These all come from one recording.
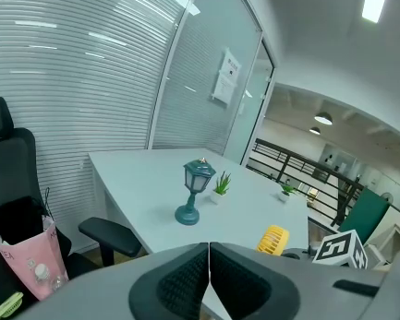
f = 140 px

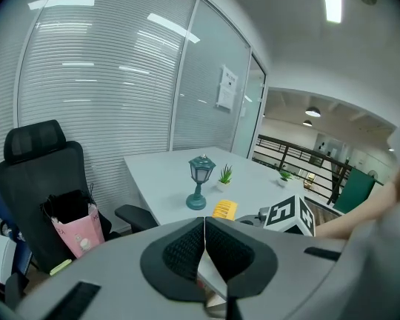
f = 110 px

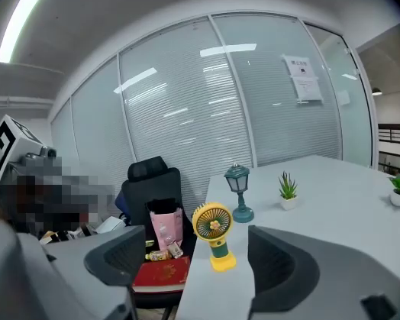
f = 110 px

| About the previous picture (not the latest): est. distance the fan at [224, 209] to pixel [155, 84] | 2.9 feet. |
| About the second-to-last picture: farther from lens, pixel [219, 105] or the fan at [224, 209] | Pixel [219, 105]. |
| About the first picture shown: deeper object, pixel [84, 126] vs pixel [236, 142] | Pixel [236, 142]. |
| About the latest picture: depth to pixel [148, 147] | 3.4 feet. |
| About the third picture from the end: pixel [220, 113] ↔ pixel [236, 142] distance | 2.6 feet. |
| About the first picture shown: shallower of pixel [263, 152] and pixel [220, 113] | Pixel [220, 113]. |
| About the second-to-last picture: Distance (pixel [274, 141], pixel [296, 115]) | 4.9 feet. |
